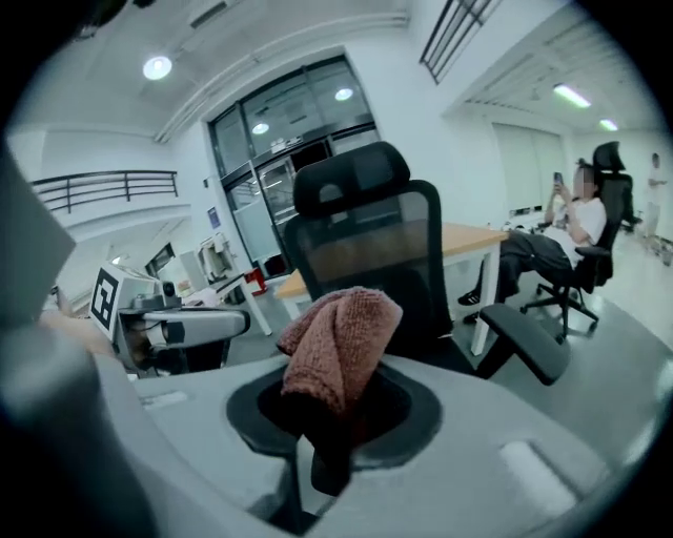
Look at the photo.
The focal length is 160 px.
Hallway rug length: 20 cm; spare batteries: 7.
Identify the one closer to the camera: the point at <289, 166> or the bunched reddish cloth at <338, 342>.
The bunched reddish cloth at <338, 342>
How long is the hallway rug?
The hallway rug is 20 cm long.
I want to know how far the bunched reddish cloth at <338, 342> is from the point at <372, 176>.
0.47 metres
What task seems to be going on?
A gripper seems to be picking up or moving a brown cloth near an office chair.
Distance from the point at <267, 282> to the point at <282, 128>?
3.34 metres
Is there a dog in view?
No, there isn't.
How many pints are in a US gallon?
8 pints
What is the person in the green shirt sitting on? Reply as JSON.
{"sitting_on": "office chair", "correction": "the seated person's shirt is white, not green"}
